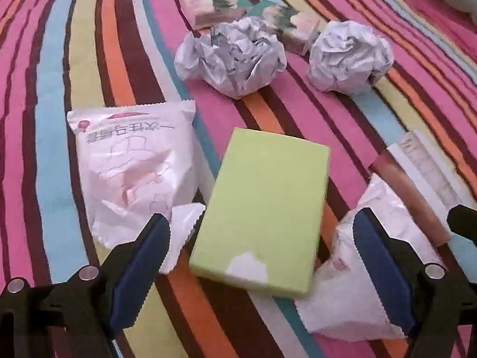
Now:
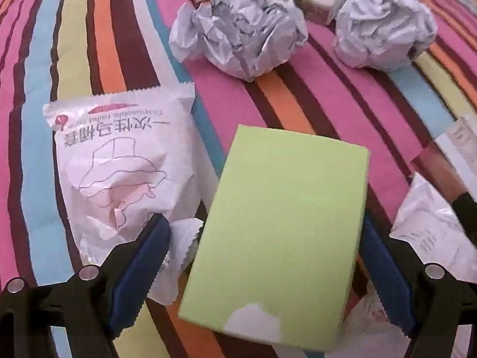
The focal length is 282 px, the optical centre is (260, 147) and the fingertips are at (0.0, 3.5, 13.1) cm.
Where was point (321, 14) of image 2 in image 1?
[298, 46]
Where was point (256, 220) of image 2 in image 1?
[246, 197]
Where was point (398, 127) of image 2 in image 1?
[358, 140]
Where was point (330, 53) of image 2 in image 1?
[303, 78]
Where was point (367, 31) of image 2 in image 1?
[334, 62]
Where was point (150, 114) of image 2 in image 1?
[158, 120]
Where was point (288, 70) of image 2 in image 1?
[268, 91]
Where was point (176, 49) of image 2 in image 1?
[180, 69]
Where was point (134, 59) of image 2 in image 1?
[140, 75]
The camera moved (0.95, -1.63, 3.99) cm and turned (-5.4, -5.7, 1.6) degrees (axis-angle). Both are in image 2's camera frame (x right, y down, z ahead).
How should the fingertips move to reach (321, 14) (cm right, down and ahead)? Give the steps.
In image 1: (298, 46)
Lens distortion: too large to triangulate
Depth: about 20.8 cm
Right of the camera: about 5.0 cm
Down from the camera: about -10.8 cm
Offset = (right, down, depth) - fingertips = (5.0, -10.8, 20.8) - (0.0, 3.5, 13.1) = (5.0, -14.3, 7.7) cm
Between the fingers? no
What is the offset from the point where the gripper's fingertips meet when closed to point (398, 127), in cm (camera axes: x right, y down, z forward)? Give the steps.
In image 1: (358, 140)
Lens distortion: large, but it mostly cancels out here
Corrected for the turn = (358, 140) rotated by (5.4, 5.7, -1.6) degrees = (391, 109)
Parallax in y = 109 - 127 = -18 px
Pixels from centre = 109 - 147 = -38 px
Depth = (focal length * move down - pixels from centre * move ahead) / parallax = (282 * (-1.63) - (-38) * 3.99) / (-18) = (-459.66 - (-151.62)) / (-18) = -308.04 / (-18) = 17.1 cm
Right of the camera: about 9.1 cm
Down from the camera: about -1.3 cm
Offset = (right, down, depth) - fingertips = (9.1, -1.3, 17.1) - (0.0, 3.5, 13.1) = (9.1, -4.8, 4.0) cm
Between the fingers? no
